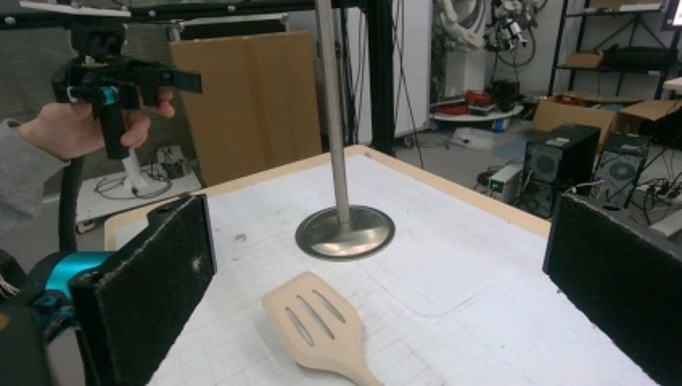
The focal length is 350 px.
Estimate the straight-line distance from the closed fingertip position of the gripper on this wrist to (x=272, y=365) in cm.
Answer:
27.6

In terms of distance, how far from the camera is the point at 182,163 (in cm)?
221.9

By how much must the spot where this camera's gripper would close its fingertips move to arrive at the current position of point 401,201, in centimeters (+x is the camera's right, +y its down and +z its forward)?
(9.4, 0.9, 48.3)

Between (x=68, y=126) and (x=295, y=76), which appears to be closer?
(x=68, y=126)

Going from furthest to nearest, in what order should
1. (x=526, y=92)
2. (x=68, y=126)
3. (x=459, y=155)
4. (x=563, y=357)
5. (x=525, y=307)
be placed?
(x=526, y=92) → (x=459, y=155) → (x=68, y=126) → (x=525, y=307) → (x=563, y=357)

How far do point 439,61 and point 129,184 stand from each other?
8.806ft

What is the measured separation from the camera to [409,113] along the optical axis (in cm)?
261.7

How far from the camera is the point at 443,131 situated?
303.2cm

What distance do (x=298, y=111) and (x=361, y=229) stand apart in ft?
5.617

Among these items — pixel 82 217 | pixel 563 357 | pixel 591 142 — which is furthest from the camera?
pixel 82 217

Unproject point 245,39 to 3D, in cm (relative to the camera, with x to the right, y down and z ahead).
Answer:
(-49.6, -79.6, 181.2)

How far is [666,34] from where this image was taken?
2397 millimetres

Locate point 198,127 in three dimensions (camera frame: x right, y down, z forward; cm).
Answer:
(-77.3, -35.1, 189.8)

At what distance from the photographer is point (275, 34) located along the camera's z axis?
74.01 inches

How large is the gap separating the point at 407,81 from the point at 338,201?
2.241 meters

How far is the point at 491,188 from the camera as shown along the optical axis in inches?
69.34

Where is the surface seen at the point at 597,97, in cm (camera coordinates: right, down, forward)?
(183.4, -68.0, 247.8)

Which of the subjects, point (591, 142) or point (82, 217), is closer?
point (591, 142)

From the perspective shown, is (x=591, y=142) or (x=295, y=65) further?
(x=295, y=65)

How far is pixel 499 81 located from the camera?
126.39 inches

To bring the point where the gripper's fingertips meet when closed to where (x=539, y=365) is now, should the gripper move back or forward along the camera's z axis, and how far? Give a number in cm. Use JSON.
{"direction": "forward", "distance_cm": 19.2}

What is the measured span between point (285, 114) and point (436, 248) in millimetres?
1758

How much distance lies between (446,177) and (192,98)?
5.075 feet

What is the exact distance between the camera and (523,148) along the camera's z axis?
8.233 ft

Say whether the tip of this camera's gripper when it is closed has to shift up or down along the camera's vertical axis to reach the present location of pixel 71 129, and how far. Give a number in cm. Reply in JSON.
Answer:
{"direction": "up", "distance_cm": 8.0}

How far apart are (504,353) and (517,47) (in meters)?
3.544

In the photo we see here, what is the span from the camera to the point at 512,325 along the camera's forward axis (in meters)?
0.346
